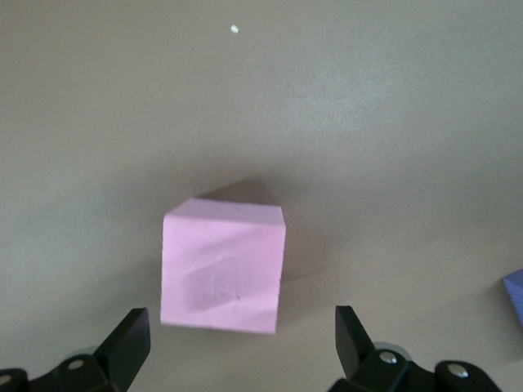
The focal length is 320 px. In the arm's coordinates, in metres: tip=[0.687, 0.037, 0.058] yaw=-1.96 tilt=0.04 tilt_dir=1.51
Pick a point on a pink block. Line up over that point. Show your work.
Pink block: at (222, 255)
Where the gripper would land: (243, 307)
Error right in the image ≈ -0.010 m
Error up in the image ≈ 0.029 m
Image right, in the arm's axes = (cos(yaw), sin(yaw)) = (cos(-1.96), sin(-1.96)) = (-0.379, -0.925)
Image up, in the arm's axes = (-sin(yaw), cos(yaw)) = (0.925, -0.379)
Move = error right · image right + error up · image up = -0.010 · (-0.379, -0.925) + 0.029 · (0.925, -0.379) = (0.031, -0.002) m
Goal = tip + move = (0.687, 0.037) + (0.031, -0.002) = (0.718, 0.035) m
Length of the move = √(0.031² + (-0.002)²) = 0.031 m
Lined up before the move (within 0.02 m)? 0.031 ≥ 0.02, so no
